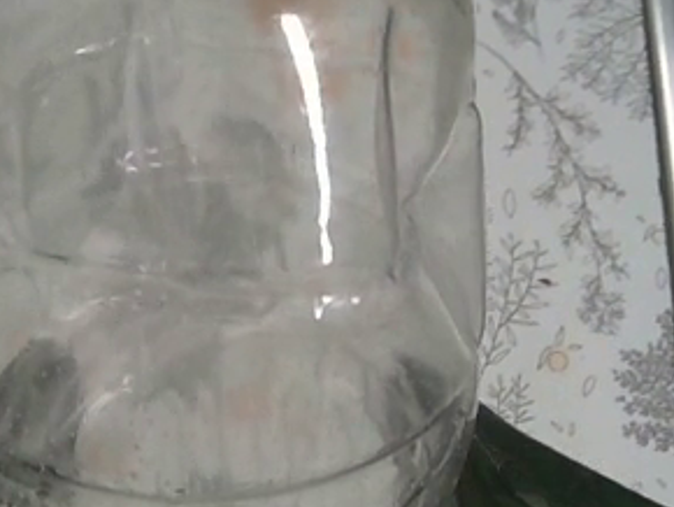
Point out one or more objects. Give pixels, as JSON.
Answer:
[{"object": "clear unlabelled bottle", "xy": [191, 282]}]

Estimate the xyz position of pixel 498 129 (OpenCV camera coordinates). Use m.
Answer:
(0.065, -0.051, 0.381)

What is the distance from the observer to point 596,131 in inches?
14.99

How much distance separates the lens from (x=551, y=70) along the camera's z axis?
1.268 feet

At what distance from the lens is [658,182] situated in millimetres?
376

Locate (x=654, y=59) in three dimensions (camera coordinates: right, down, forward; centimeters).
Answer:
(12.8, -7.9, 38.9)

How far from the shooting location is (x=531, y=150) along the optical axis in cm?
37.9

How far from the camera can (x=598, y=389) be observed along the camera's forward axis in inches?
14.06

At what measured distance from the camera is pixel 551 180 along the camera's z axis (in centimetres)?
37.6

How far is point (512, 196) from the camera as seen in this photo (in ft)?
1.23

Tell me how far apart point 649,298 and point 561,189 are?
0.176 ft

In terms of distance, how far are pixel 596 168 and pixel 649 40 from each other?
6.1cm

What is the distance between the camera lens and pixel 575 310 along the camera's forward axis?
0.36m
